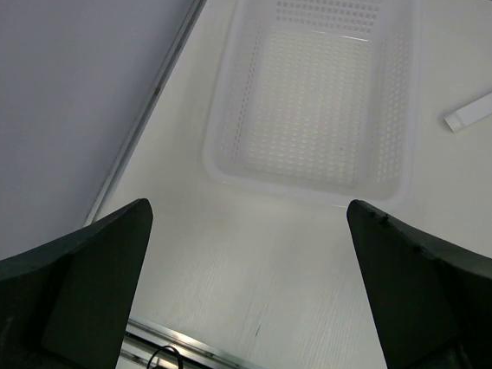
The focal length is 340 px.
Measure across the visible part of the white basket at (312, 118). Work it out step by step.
Actual size ≈ 26.5 cm
Opposite edges: (221, 65), (416, 101)
Size in pixels = √((416 - 221)² + (101 - 65)²) = 198 px
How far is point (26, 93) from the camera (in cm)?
36.2
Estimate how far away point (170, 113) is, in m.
0.563
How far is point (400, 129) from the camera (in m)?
0.447
